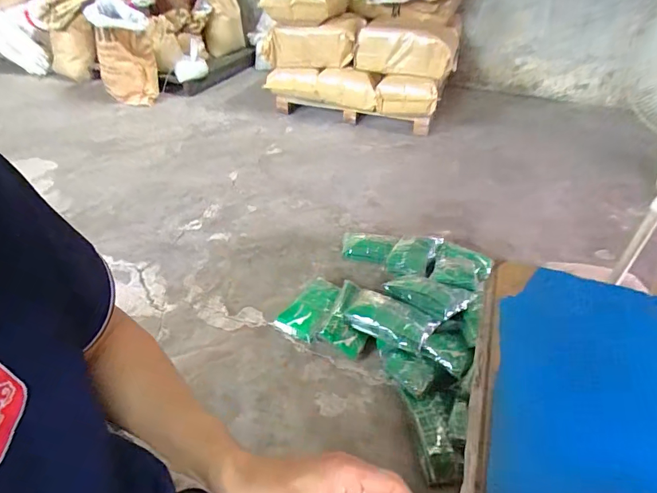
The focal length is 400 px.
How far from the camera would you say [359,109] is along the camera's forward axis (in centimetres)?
238.2

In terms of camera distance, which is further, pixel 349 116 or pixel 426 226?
pixel 349 116

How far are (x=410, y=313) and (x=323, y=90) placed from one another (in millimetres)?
1725

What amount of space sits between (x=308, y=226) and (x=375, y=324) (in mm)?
758

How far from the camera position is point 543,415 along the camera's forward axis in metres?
0.431

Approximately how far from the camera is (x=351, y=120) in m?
2.446

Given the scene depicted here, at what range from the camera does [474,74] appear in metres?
2.381

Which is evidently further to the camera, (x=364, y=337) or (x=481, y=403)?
(x=364, y=337)

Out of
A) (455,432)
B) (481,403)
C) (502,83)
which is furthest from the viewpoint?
(502,83)

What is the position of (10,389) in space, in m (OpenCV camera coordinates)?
(-0.194, 0.087, 0.244)

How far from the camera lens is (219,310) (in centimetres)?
147.3

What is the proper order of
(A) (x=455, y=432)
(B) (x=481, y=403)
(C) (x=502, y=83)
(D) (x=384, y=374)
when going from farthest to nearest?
(C) (x=502, y=83) → (D) (x=384, y=374) → (A) (x=455, y=432) → (B) (x=481, y=403)

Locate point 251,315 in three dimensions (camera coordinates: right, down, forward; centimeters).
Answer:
(-27.7, 24.6, 143.8)

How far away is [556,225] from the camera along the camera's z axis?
71.88 inches

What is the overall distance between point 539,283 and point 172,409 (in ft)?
1.526

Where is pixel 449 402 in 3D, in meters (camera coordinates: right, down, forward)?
(0.336, 0.433, 1.115)

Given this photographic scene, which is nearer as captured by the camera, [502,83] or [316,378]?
[316,378]

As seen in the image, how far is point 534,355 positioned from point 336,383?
889 mm

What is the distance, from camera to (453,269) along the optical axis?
1.404 m

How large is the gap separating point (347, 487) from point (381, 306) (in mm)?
1008

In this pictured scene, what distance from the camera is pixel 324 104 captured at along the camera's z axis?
8.396ft

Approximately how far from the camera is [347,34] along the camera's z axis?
2298mm

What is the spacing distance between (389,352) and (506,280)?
77.5cm
